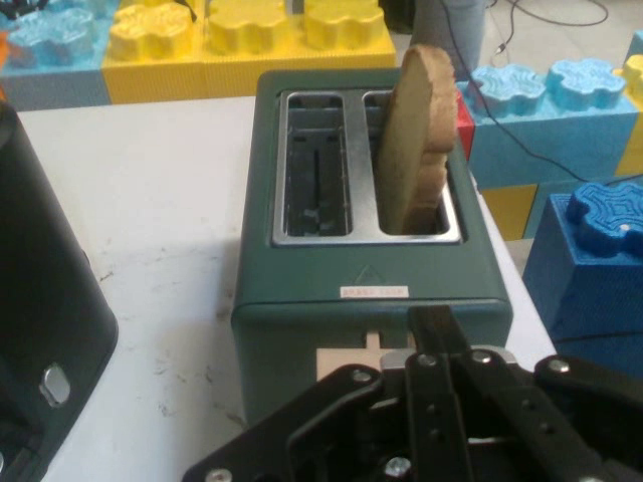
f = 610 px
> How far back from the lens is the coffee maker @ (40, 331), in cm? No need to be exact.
36 cm.
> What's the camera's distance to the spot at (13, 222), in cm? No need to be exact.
32 cm.
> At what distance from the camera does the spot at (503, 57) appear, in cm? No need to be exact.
197 cm.
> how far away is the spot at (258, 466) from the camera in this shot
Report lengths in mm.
106 mm.
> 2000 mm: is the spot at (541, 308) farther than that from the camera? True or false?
False.
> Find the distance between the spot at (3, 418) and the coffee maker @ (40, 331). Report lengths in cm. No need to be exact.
6 cm.
